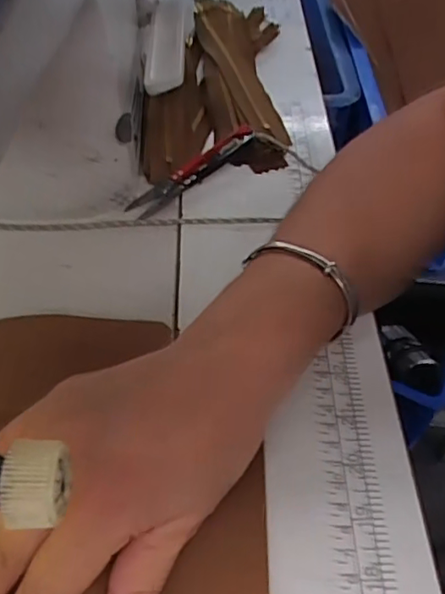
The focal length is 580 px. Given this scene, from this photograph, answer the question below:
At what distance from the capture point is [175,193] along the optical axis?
0.391 metres

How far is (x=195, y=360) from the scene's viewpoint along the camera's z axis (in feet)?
0.773

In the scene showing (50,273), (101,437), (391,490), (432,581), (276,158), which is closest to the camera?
(101,437)

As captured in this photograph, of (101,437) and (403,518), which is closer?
(101,437)

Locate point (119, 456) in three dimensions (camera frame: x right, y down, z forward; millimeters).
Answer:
(-36, 56, 203)

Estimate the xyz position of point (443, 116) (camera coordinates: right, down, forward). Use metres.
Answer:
(0.125, -0.102, 0.332)

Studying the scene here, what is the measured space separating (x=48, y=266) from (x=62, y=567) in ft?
0.654

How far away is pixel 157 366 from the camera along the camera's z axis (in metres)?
0.240

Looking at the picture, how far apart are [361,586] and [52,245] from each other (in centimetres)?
25.4

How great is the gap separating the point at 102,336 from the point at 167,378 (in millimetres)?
97

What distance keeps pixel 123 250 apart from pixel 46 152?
0.231 feet

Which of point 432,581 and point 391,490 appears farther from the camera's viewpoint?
point 391,490

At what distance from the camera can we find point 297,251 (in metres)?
0.279

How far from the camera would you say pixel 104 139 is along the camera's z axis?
34.1 centimetres

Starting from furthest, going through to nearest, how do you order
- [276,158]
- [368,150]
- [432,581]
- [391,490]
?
[276,158]
[368,150]
[391,490]
[432,581]

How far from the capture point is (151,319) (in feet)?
1.073

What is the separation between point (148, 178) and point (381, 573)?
0.282 meters

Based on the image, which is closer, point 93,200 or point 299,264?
point 299,264

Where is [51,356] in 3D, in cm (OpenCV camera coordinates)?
(-8.9, 3.1, 30.1)

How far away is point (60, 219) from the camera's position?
0.370 m

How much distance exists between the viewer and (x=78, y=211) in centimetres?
36.9

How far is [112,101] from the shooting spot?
1.082 ft

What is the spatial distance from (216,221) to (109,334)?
0.346 feet
